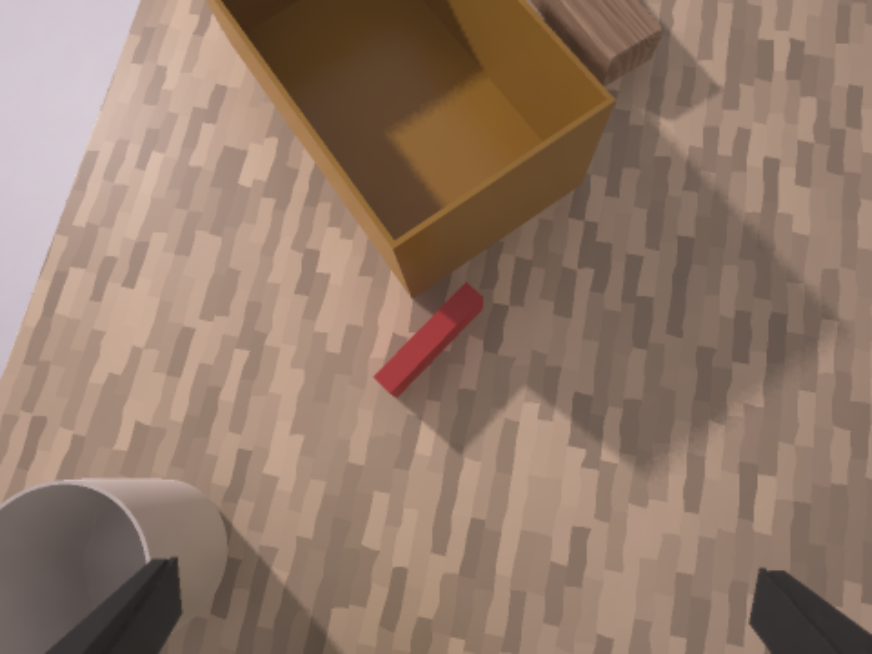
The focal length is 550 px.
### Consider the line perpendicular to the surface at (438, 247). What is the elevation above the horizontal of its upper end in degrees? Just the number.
0

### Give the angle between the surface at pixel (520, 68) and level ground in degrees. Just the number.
90

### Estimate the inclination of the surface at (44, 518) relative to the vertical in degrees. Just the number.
2

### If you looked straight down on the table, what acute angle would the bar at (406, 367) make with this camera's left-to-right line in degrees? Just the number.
46

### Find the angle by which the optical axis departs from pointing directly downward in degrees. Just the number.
14

